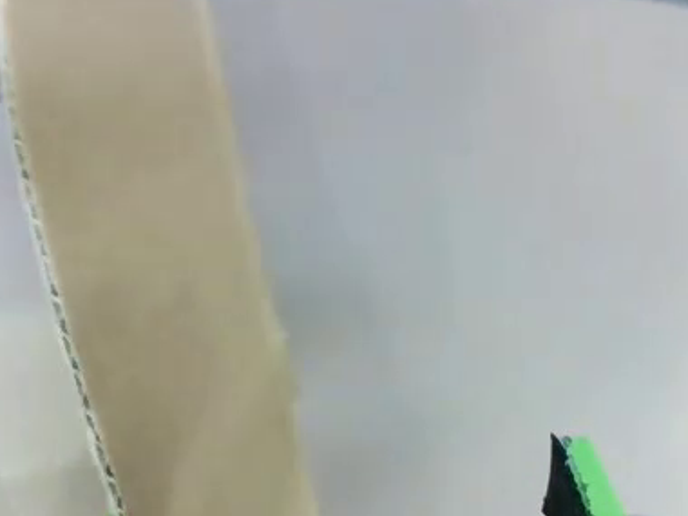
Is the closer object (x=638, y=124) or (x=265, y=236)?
(x=265, y=236)

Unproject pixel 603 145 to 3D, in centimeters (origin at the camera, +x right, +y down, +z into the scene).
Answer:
(16.3, -7.3, 39.2)

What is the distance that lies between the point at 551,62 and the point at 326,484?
278 millimetres

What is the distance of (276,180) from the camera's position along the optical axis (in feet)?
1.062

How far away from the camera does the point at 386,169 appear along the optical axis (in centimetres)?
34.3

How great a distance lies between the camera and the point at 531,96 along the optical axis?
372 mm

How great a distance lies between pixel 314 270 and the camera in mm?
333

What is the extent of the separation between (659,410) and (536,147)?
0.210 meters

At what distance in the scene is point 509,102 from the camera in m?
0.367

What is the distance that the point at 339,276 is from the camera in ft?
1.108

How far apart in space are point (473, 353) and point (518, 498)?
10.4 centimetres

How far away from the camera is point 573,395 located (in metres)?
0.394

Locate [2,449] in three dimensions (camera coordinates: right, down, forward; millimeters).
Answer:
(-166, 90, 281)

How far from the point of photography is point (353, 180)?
33.7cm

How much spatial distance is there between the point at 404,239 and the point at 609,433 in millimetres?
201

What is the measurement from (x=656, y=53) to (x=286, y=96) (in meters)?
0.263

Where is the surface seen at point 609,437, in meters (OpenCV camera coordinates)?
(0.178, 0.118, 0.408)

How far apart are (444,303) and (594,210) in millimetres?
119

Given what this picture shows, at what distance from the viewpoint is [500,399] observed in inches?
14.78

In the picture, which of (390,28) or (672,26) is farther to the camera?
(672,26)
